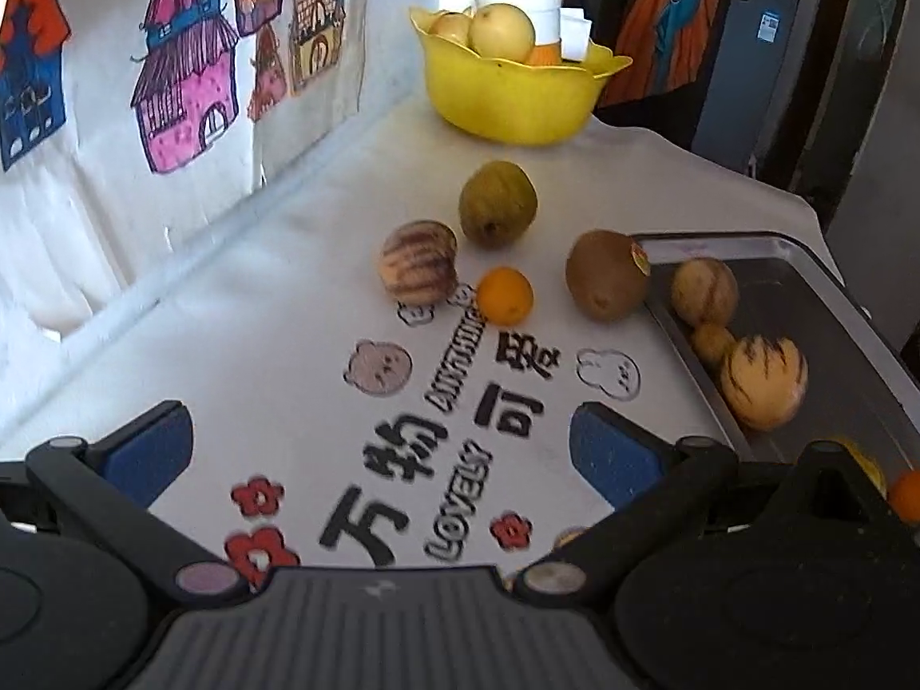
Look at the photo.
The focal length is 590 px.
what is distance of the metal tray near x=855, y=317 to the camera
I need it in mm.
It's 347 millimeters away.
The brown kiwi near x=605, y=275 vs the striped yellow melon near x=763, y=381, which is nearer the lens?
That would be the striped yellow melon.
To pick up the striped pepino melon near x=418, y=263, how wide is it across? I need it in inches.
Close to 1.7 inches.
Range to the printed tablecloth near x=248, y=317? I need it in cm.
The depth is 32.2 centimeters.
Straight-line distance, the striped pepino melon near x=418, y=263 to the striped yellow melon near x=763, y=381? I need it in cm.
~20.3 centimeters
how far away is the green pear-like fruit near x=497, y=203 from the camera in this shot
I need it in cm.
Approximately 37.9 centimeters.
